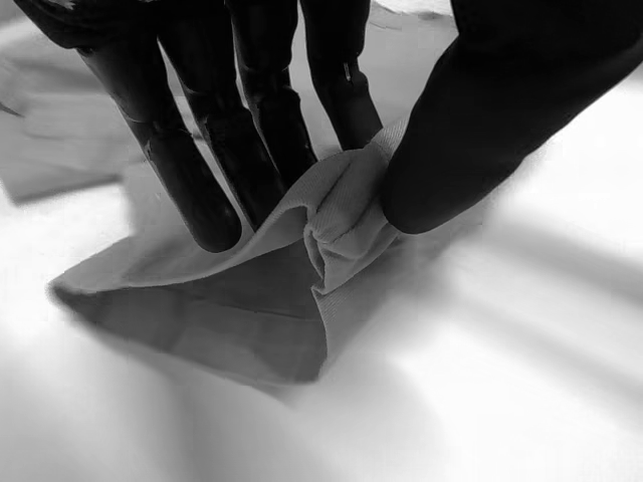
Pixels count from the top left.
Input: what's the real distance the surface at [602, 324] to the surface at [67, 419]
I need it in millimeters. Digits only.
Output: 348
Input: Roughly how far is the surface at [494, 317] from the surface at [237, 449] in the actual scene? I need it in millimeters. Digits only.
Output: 183
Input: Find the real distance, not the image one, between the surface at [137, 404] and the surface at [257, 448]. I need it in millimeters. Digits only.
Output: 84
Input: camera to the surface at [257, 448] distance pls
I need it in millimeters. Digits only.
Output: 231
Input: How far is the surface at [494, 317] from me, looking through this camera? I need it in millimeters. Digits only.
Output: 263
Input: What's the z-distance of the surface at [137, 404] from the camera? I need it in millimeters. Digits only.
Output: 250
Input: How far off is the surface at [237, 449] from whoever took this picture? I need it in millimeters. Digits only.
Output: 232
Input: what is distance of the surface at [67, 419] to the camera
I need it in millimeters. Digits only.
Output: 247
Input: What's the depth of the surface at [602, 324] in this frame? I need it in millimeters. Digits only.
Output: 255
